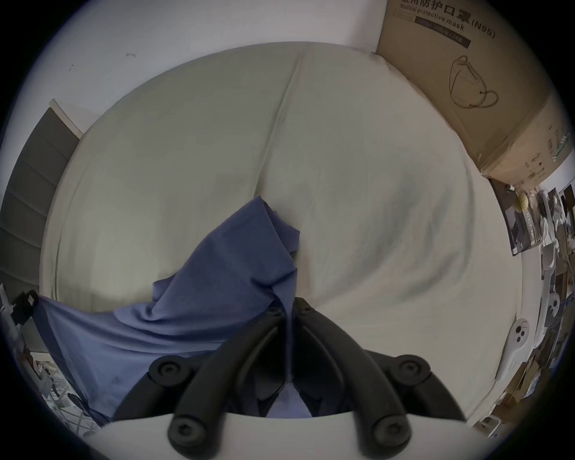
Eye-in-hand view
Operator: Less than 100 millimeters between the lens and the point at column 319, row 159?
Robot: no
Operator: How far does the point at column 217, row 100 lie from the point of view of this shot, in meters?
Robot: Approximately 0.198 meters.
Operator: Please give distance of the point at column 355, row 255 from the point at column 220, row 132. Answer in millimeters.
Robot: Straight line: 197 millimeters.
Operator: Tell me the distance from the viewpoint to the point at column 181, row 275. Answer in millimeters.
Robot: Estimated at 124 millimeters.
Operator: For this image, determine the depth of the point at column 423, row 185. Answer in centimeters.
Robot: I'd estimate 14.7 centimeters.
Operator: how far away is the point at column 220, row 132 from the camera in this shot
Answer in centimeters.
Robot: Roughly 17.2 centimeters.
